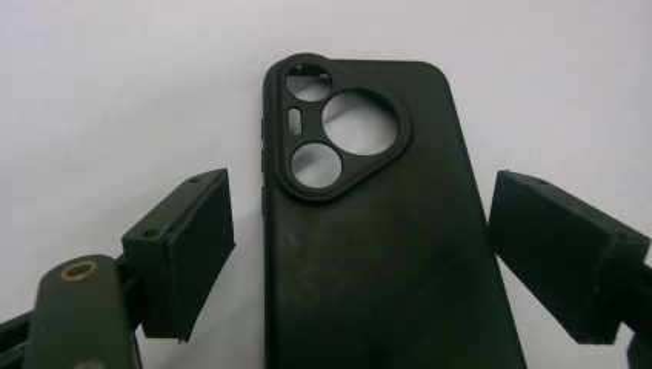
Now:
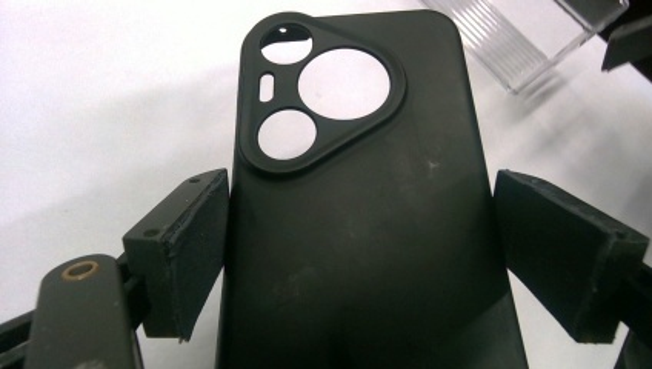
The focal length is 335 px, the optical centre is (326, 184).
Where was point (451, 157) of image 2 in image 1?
moved
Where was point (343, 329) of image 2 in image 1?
moved
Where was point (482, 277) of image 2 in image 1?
moved
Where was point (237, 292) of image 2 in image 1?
moved
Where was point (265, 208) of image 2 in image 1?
moved
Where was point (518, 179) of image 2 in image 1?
on the gripper
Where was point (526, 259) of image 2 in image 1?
on the gripper
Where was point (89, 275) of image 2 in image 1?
on the gripper
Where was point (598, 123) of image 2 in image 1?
out of view
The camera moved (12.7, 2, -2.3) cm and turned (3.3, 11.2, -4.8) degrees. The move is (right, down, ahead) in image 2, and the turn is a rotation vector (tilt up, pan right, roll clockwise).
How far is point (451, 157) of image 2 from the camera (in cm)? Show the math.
Same point in image 1: it moved, so can't triangulate
Depth ≈ 9.4 cm
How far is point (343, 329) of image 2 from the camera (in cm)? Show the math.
Same point in image 1: it moved, so can't triangulate
Depth ≈ 8.3 cm
